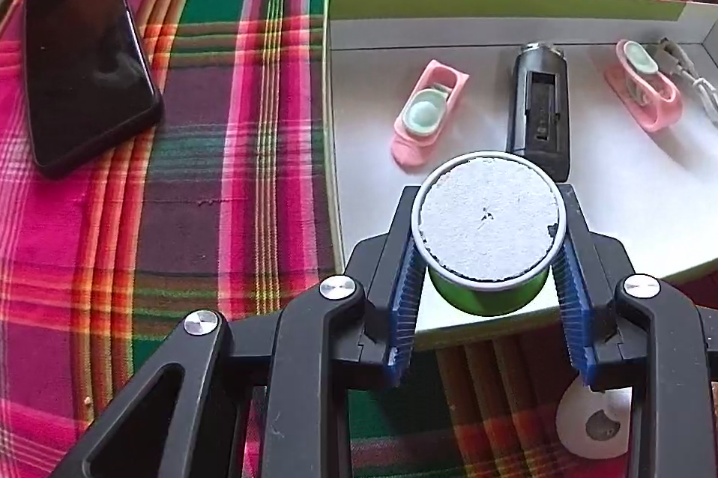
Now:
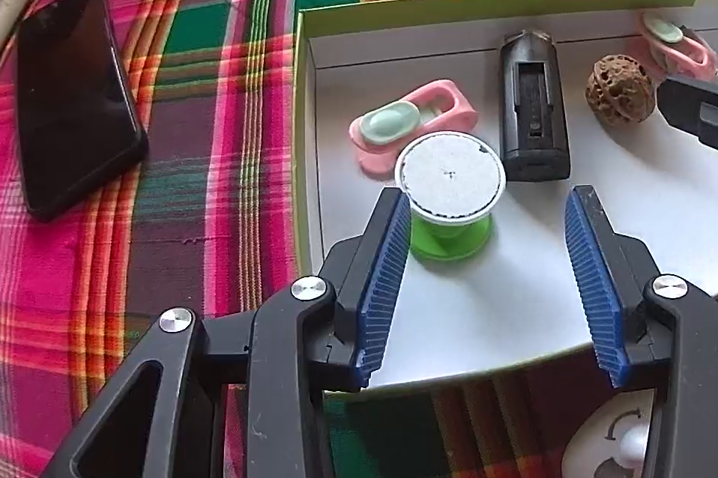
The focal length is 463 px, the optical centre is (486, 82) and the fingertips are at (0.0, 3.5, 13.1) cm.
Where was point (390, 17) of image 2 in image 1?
[408, 8]
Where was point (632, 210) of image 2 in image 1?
[616, 207]
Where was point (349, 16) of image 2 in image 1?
[371, 3]
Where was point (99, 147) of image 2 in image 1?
[112, 108]
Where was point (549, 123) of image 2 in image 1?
[555, 130]
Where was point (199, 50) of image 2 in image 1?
[216, 23]
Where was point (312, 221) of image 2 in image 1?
[331, 195]
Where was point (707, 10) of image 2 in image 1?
[689, 26]
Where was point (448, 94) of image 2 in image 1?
[456, 79]
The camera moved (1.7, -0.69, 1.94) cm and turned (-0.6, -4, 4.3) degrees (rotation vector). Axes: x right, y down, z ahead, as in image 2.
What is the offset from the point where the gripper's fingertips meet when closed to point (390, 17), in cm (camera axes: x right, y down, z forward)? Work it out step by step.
Same point in image 1: (408, 8)
Lens distortion: small
With the camera's turn undone = (408, 8) rotated by (0.6, 4, -4.3) degrees = (435, 9)
Disparity in x = 435 - 390 = 45 px
Pixels from centre = 435 - 486 = -51 px
Depth = (focal length * move right - pixels from centre * move ahead) / disparity = (463 * 1.7 - (-51) * 1.94) / 45 = (787.1 - (-98.94)) / 45 = 886.04 / 45 = 19.7 cm
Right of the camera = (x - centre x) * depth / focal length = (390 - 486) * 19.7 / 463 = -4.1 cm
Down from the camera = (y - centre y) * depth / focal length = (17 - 82) * 19.7 / 463 = -2.8 cm
Offset = (right, down, depth) - fingertips = (-4.1, -2.8, 19.7) - (0.0, 3.5, 13.1) = (-4.1, -6.3, 6.6) cm
If I closed now, would that point be between the fingertips? no
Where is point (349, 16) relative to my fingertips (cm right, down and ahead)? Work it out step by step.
Same point in image 1: (371, 3)
Lens distortion: small
With the camera's turn undone = (371, 3) rotated by (0.6, 4, -4.3) degrees = (399, 7)
Disparity in x = 399 - 349 = 50 px
Pixels from centre = 399 - 486 = -87 px
Depth = (focal length * move right - pixels from centre * move ahead) / disparity = (463 * 1.7 - (-87) * 1.94) / 50 = (787.1 - (-168.78)) / 50 = 955.88 / 50 = 19.1 cm
Right of the camera ~ -5.9 cm
Down from the camera ~ -2.8 cm
Offset = (right, down, depth) - fingertips = (-5.9, -2.8, 19.1) - (0.0, 3.5, 13.1) = (-5.9, -6.3, 6.0) cm
If I closed now, would that point be between the fingertips? no
